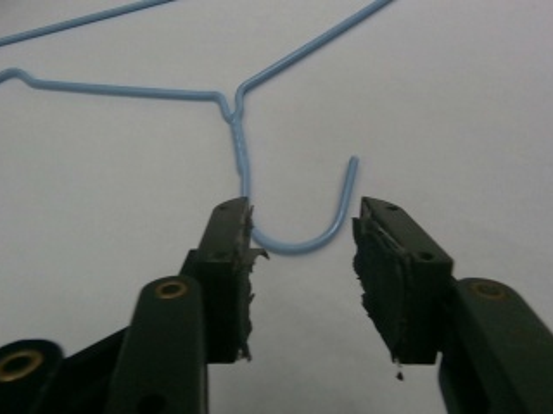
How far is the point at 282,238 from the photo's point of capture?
0.17 metres

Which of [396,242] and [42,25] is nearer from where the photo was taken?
[396,242]

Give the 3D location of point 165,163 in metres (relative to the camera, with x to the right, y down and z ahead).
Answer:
(-0.059, -0.023, 0.199)

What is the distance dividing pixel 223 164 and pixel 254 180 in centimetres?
1.9

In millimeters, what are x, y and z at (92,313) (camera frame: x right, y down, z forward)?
(-84, 49, 170)

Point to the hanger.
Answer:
(166, 92)

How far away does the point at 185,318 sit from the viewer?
63mm

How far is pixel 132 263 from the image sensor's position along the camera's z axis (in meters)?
0.18

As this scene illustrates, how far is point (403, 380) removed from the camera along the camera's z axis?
0.468 ft

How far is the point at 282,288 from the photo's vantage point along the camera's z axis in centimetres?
16.3

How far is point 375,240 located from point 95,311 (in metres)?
0.14

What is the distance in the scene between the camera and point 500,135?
18.1 centimetres

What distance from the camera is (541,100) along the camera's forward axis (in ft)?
0.61

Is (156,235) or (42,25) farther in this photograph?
(42,25)

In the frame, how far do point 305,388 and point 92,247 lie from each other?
0.12m

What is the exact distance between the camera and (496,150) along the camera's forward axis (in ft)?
0.58

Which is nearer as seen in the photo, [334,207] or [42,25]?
[334,207]

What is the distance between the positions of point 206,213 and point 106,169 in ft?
0.21
